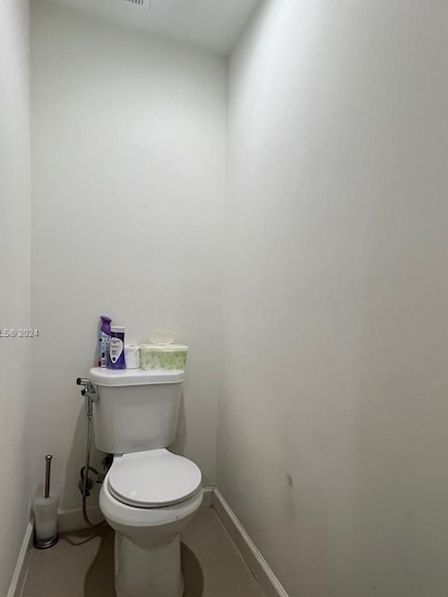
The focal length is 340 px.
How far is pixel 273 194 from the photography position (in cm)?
135

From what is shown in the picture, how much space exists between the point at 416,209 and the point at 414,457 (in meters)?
0.54

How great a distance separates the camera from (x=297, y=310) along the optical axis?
1146 mm

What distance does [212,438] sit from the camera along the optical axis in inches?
72.4

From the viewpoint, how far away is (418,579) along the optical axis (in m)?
0.65

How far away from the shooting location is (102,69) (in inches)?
67.1

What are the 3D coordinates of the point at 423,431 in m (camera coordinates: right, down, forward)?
(0.42, 0.28, 0.67)

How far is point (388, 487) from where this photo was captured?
74 cm

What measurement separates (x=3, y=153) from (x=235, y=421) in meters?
1.38

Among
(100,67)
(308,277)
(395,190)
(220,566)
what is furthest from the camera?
(100,67)

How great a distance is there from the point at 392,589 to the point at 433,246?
78cm

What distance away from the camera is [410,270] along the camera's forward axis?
2.45ft

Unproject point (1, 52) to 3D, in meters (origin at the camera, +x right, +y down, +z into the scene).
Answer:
(-0.67, -0.73, 1.13)

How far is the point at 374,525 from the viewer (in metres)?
0.76

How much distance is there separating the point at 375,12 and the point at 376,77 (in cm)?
16

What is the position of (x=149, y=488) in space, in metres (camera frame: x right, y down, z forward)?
(-0.26, 0.69, 1.15)

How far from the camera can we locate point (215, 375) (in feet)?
6.06

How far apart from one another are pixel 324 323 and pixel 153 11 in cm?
159

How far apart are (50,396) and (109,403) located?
0.33 metres

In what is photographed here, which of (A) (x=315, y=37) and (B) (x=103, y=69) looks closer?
(A) (x=315, y=37)

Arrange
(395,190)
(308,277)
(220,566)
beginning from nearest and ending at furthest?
(395,190), (308,277), (220,566)

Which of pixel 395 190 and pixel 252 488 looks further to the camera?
pixel 252 488

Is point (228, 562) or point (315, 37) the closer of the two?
point (315, 37)
